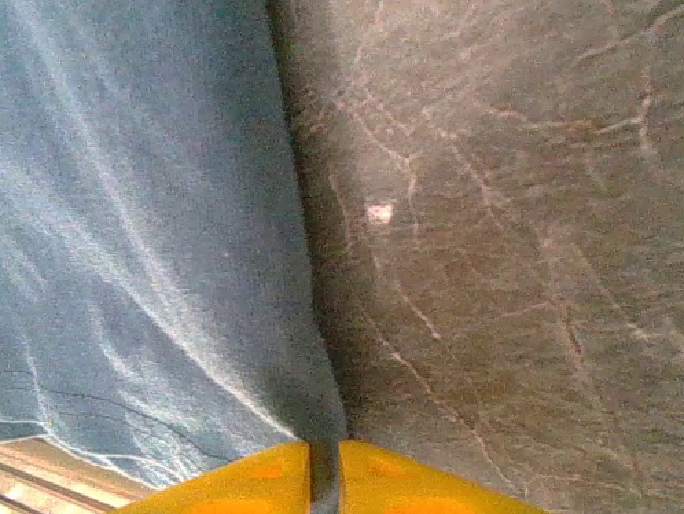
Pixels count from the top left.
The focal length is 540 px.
left or right for the cloth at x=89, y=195
Reply in plain English. -> Left, that's it.
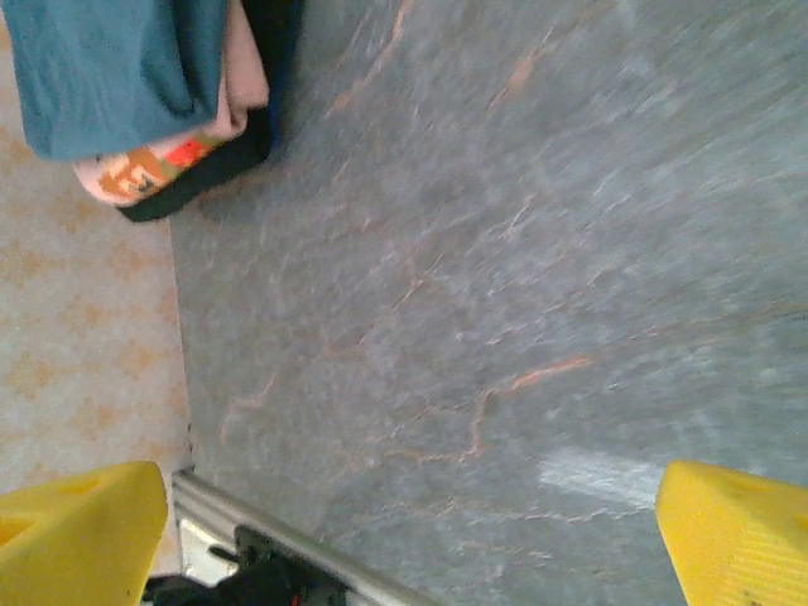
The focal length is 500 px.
left or right for the cloth at x=116, y=76
Reply in plain English. -> Left, that's it.
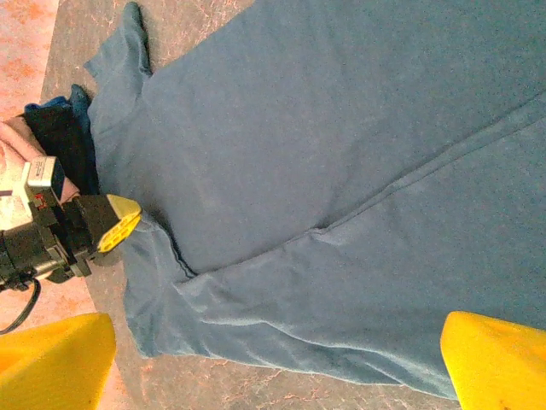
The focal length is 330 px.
left or right for the cloth at x=333, y=166
Reply in plain English. -> Right, that's it.
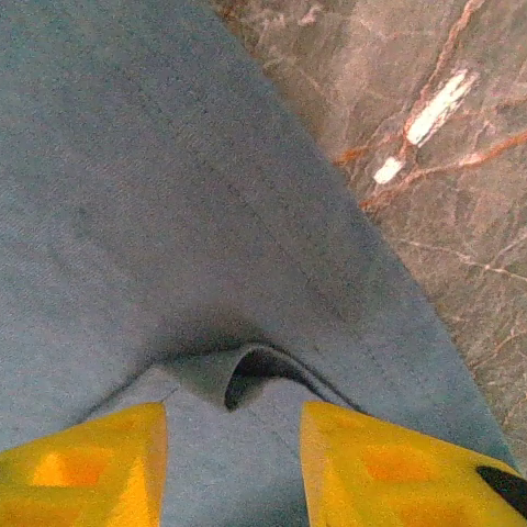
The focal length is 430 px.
left or right for the cloth at x=109, y=205
Reply in plain English. -> Left, that's it.
